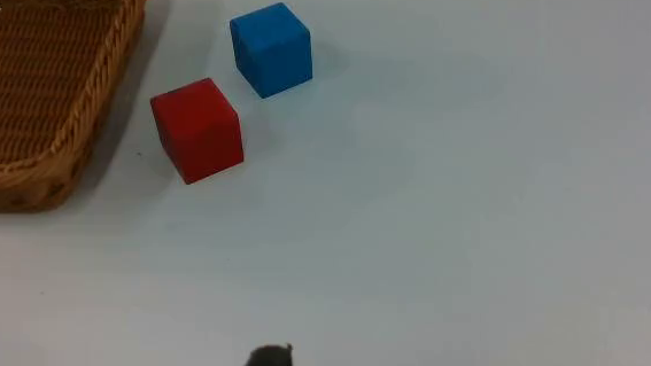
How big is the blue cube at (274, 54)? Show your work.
True size ~ 6.8 cm
Endpoints: (259, 9), (287, 89)
Size in pixels = sqrt((287 - 259)**2 + (89 - 9)**2) = 85 px
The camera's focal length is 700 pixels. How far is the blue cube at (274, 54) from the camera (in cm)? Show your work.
Depth = focal length * true size / size in pixels = 700 * 6.8 / 85 = 56.0 cm
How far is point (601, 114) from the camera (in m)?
0.558
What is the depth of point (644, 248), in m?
0.472
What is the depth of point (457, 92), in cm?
57.9
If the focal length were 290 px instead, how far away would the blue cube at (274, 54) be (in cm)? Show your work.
Depth = focal length * true size / size in pixels = 290 * 6.8 / 85 = 23.2 cm
